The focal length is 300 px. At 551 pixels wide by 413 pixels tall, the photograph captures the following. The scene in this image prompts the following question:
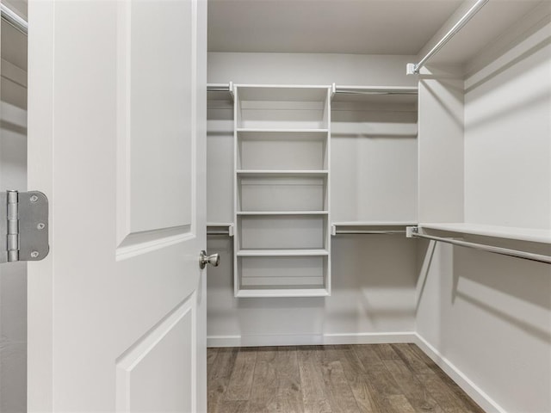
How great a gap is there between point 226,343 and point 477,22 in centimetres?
252

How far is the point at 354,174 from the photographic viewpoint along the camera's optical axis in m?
2.33

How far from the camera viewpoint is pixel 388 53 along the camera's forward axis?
2.28 meters

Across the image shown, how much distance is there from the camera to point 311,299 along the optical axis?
2.34m

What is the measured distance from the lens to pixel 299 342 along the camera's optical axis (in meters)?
2.31

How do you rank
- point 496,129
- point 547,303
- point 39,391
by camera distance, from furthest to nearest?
point 496,129
point 547,303
point 39,391

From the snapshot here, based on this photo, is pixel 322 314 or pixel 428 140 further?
pixel 322 314

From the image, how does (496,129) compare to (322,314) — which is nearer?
(496,129)

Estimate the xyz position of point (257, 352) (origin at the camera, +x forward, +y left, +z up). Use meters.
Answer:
(2.20, 0.13, -1.07)

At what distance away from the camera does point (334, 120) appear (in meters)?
2.32

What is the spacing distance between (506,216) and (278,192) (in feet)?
4.61

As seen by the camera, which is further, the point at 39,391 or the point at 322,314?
the point at 322,314

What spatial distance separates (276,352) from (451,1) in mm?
2505

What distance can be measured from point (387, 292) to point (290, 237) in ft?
2.90

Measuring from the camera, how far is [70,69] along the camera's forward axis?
0.39 m

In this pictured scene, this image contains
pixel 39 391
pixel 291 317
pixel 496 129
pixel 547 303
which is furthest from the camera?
pixel 291 317

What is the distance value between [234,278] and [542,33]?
6.77ft

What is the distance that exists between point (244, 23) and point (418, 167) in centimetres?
142

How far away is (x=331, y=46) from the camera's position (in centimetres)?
218

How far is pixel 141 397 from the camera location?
1.80 ft

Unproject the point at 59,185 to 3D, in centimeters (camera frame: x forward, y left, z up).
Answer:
(38, 27, 3)

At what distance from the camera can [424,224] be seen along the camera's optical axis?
1791 millimetres

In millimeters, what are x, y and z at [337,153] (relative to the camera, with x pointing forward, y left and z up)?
(2322, -478, 411)
